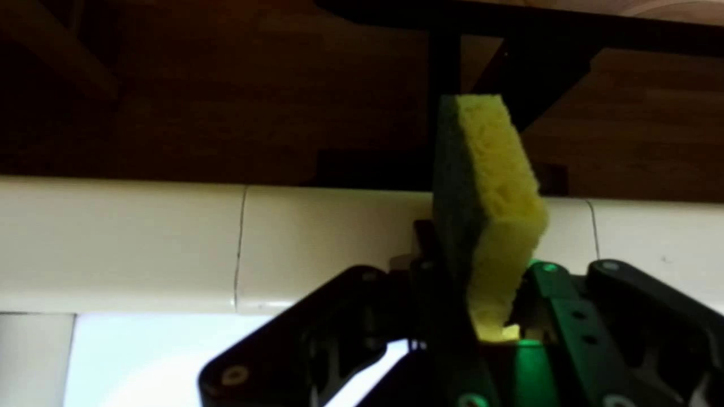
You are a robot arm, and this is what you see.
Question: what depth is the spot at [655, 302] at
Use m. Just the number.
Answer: 0.107

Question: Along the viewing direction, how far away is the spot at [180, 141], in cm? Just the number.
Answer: 109.7

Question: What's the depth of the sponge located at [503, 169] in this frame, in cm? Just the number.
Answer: 10.0

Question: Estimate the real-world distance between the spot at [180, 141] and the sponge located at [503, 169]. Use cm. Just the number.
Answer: 113.6

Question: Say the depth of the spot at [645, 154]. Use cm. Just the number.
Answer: 121.4

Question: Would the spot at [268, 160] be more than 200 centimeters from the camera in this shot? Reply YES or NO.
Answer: NO

